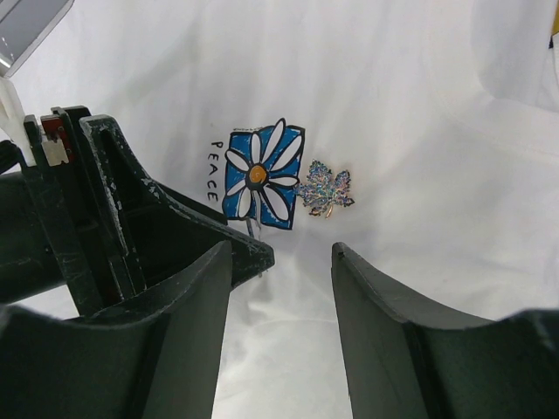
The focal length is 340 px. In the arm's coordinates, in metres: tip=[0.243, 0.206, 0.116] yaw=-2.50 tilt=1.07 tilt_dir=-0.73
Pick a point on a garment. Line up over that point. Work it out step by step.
Garment: at (400, 91)
Where the gripper would land: (328, 253)
Gap right in the image: about 0.054 m
Gap up in the image: about 0.108 m
Image right, in the arm's axes = (cos(yaw), sin(yaw)) = (cos(-2.50), sin(-2.50)) = (-0.801, -0.598)
Image up, in the arm's axes = (-sin(yaw), cos(yaw)) = (0.598, -0.801)
Move = gap right * image right + gap up * image up = 0.054 * (-0.801, -0.598) + 0.108 * (0.598, -0.801) = (0.021, -0.119) m
Target = tip + move = (0.243, 0.206) + (0.021, -0.119) = (0.264, 0.087) m
Distance to move = sqrt(0.021^2 + (-0.119)^2) = 0.121 m
Lined up to begin with (within 0.02 m)? 0.121 >= 0.02, so no
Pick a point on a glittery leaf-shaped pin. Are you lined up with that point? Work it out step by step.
Glittery leaf-shaped pin: at (325, 191)
Where the gripper would land: (328, 253)
Gap right in the image: about 0.000 m
Gap up in the image: about 0.043 m
Image right, in the arm's axes = (cos(yaw), sin(yaw)) = (cos(-2.50), sin(-2.50)) = (-0.801, -0.598)
Image up, in the arm's axes = (-sin(yaw), cos(yaw)) = (0.598, -0.801)
Move = gap right * image right + gap up * image up = 0.000 * (-0.801, -0.598) + 0.043 * (0.598, -0.801) = (0.026, -0.034) m
Target = tip + move = (0.243, 0.206) + (0.026, -0.034) = (0.269, 0.172) m
Distance to move = sqrt(0.026^2 + (-0.034)^2) = 0.043 m
Lined up (within 0.02 m)? 0.043 >= 0.02, so no
